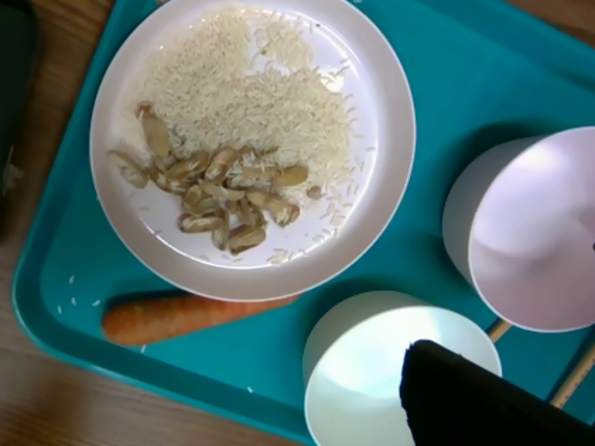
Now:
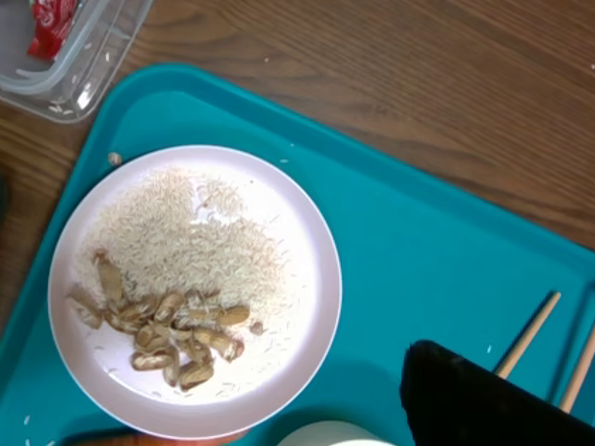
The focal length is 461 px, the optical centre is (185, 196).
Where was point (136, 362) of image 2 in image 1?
[183, 223]
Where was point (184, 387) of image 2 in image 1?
[234, 251]
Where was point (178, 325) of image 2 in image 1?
[231, 184]
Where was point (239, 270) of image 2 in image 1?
[299, 126]
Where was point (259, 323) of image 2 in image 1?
[317, 187]
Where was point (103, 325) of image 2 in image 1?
[149, 184]
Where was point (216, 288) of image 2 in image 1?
[274, 145]
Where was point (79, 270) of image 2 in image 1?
[122, 124]
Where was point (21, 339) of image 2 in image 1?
[64, 197]
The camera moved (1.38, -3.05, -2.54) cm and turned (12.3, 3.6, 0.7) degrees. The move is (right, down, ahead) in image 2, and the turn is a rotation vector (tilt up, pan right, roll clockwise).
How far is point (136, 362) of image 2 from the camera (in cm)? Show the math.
Match in image 1: (183, 223)
Lens distortion: small
Without the rotation = (183, 223) rotated by (-12.3, -3.6, -0.7) degrees = (154, 326)
Disparity in y = 326 - 362 = -36 px
Pixels from centre = 326 - 196 = 130 px
Depth = (focal length × move down - pixels from centre × move ahead) / disparity = (461 × (-3.05) - 130 × (-2.54)) / (-36) = (-1406.05 - (-330.2)) / (-36) = -1075.85 / (-36) = 29.9 cm
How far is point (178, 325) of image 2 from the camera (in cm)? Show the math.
Match in image 1: (231, 184)
Lens distortion: small
Without the rotation = (231, 184) rotated by (-12.3, -3.6, -0.7) degrees = (203, 283)
Disparity in y = 283 - 325 = -42 px
Pixels from centre = 283 - 196 = 87 px
Depth = (focal length × move down - pixels from centre × move ahead) / disparity = (461 × (-3.05) - 87 × (-2.54)) / (-42) = (-1406.05 - (-220.98)) / (-42) = -1185.07 / (-42) = 28.2 cm
